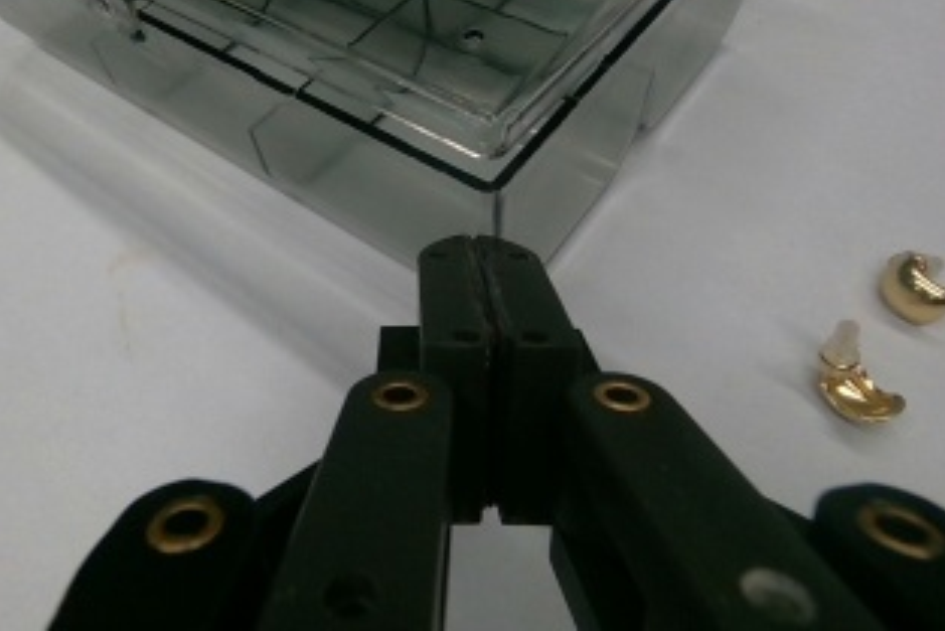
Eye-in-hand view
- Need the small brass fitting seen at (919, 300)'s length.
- 0.013 m.
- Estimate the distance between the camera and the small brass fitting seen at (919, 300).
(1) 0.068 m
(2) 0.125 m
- 2
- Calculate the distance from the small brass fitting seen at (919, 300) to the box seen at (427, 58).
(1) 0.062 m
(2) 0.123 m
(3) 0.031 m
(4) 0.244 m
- 2
